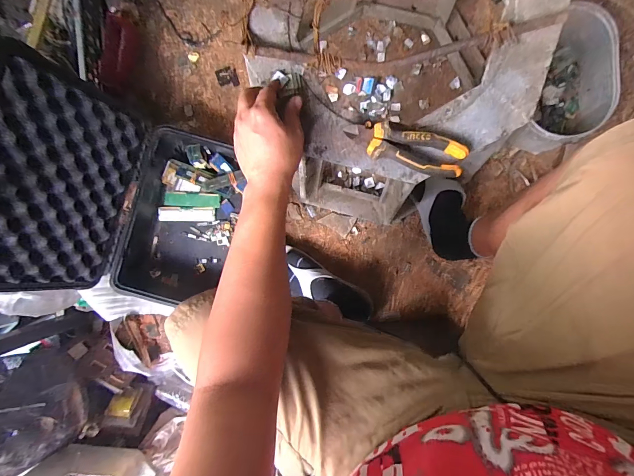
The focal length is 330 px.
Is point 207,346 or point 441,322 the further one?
point 441,322

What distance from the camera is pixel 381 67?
769 mm

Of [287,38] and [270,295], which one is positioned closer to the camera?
[270,295]

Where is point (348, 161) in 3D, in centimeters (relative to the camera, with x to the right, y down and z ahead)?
(4.2, -10.1, 44.0)

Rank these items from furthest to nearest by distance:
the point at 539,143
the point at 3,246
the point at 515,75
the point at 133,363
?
the point at 133,363 → the point at 539,143 → the point at 3,246 → the point at 515,75

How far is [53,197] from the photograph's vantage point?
0.572m

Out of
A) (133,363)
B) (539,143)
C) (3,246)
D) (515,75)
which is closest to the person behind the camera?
(515,75)

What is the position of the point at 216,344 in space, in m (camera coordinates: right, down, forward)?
(-0.094, 0.100, 0.310)

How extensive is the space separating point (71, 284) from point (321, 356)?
53.0 cm

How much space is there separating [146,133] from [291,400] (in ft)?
2.043

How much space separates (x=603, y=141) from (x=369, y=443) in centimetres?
38.8

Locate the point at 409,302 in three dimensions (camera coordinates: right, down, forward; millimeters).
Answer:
(223, 156, 804)

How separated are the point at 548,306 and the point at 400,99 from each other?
570mm

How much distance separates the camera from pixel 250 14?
17.34 inches

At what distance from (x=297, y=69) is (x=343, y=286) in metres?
0.455

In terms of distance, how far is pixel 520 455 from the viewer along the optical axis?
0.793 ft

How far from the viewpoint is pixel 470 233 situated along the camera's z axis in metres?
0.610

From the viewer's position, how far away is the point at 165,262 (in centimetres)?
78.8

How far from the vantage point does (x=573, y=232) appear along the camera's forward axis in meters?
0.333

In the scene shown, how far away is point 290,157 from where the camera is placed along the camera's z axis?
0.379 meters

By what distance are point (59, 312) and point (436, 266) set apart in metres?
0.910

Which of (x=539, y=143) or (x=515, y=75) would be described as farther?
(x=539, y=143)

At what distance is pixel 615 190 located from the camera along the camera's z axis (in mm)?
307
